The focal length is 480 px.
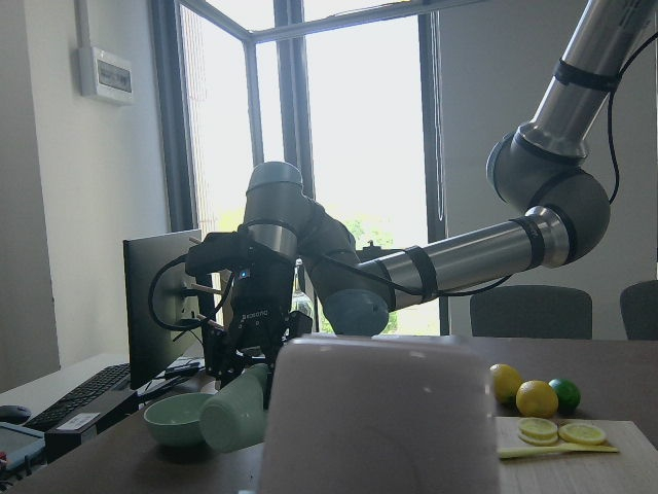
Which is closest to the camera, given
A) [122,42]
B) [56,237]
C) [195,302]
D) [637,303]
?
[195,302]

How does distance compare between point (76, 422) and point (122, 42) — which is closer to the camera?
point (76, 422)

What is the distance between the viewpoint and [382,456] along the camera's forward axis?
0.267 feet

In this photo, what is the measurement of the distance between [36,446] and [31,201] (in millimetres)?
1192

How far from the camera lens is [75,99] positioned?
6.613 ft

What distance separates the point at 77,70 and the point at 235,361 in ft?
6.463

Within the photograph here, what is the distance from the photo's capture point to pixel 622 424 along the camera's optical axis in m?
0.752

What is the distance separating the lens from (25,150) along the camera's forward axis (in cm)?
176.7

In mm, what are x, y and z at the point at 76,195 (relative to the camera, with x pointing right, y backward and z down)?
(-1050, -1984, -228)

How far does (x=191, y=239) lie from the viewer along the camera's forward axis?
3.865 ft

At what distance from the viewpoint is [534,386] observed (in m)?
0.798

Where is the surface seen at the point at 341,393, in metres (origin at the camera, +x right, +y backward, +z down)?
(0.002, -0.086, 0.026)

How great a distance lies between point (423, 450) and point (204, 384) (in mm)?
1079

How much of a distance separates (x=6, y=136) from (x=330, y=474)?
2.109 meters

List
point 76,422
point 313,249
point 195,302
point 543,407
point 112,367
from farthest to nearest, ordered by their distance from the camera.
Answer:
point 112,367, point 195,302, point 76,422, point 543,407, point 313,249

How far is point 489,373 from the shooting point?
0.088 m

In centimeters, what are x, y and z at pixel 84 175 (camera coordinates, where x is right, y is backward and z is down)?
(-104.4, -203.9, -31.7)

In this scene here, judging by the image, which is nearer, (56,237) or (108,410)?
(108,410)

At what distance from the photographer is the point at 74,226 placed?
1957mm

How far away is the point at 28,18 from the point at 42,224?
30.36 inches

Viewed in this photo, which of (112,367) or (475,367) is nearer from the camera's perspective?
(475,367)

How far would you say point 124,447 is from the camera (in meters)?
0.815

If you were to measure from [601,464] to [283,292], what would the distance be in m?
0.493
